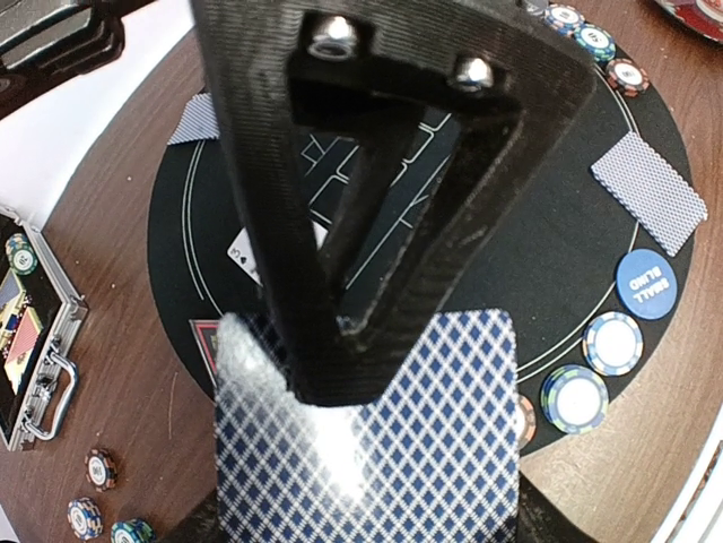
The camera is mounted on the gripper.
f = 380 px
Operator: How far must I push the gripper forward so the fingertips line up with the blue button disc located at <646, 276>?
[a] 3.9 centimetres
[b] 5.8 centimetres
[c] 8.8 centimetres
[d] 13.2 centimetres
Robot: [d]
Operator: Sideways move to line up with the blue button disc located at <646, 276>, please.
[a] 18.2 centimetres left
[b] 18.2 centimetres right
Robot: [b]
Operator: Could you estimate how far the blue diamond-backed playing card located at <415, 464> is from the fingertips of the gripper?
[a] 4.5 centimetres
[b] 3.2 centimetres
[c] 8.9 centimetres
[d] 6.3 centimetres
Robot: [b]
